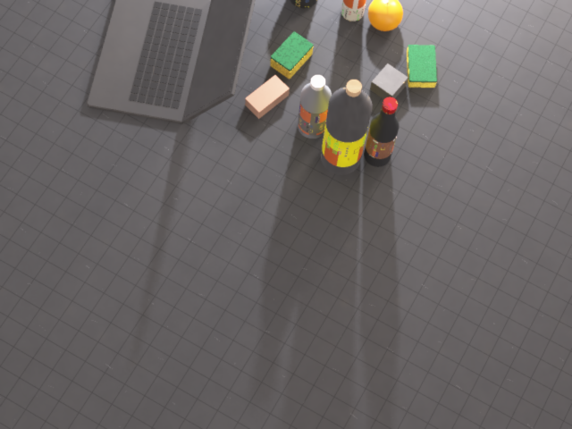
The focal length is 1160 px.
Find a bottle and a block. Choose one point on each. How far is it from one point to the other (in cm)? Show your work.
Bottle: at (346, 129), depth ≈ 232.5 cm
Block: at (266, 96), depth ≈ 255.5 cm
Difference in the image plane ≈ 18.6 cm
Depth difference = 255.5 − 232.5 = 23.0 cm
Straight-line distance = √(difference in the image plane² + depth difference²) = √(18.6² + 23.0²) = 29.6 cm
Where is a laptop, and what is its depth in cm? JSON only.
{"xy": [171, 57], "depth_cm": 260.6}
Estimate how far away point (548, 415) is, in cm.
232.6
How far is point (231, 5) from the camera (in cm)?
255.8
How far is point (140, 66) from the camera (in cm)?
259.3
